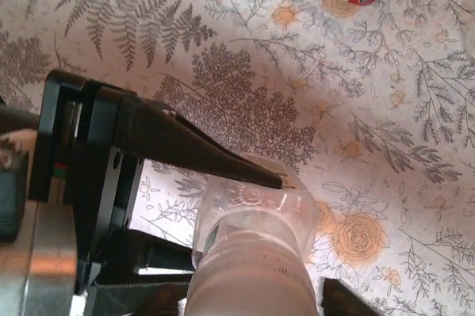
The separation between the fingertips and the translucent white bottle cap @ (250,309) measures 0.6 in.
